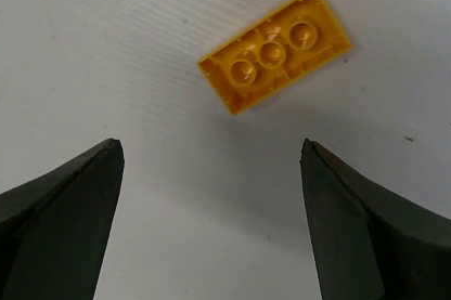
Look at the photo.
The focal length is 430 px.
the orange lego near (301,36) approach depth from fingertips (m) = 0.061
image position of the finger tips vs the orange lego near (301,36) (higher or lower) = lower
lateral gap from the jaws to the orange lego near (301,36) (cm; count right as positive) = +3.8
